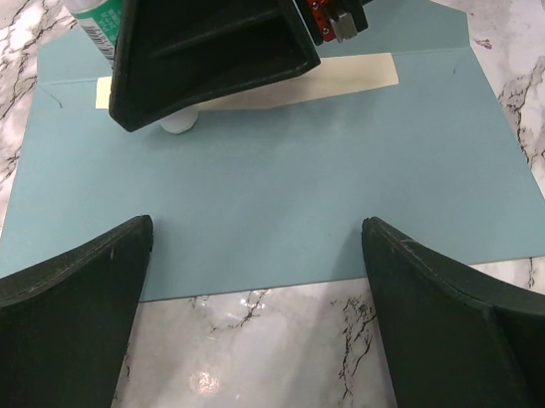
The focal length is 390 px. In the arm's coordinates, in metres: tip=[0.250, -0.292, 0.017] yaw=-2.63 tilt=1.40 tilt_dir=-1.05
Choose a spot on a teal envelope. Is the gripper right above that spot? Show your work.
Teal envelope: at (257, 197)
Where the gripper would land: (256, 231)
Offset right in the picture ≈ 0.000 m
Offset up in the picture ≈ 0.015 m
Picture right, in the arm's axes = (cos(yaw), sin(yaw)) = (cos(-2.63), sin(-2.63)) = (-0.872, -0.490)
Picture up, in the arm's axes = (-sin(yaw), cos(yaw)) = (0.490, -0.872)
Move = offset right × picture right + offset up × picture up = 0.000 × (-0.872, -0.490) + 0.015 × (0.490, -0.872) = (0.007, -0.013) m
Target = tip + move = (0.250, -0.292) + (0.007, -0.013) = (0.257, -0.305) m
Distance to move = √(0.007² + (-0.013)²) = 0.015 m
Lined up (within 0.02 m)? 0.015 < 0.02, so yes
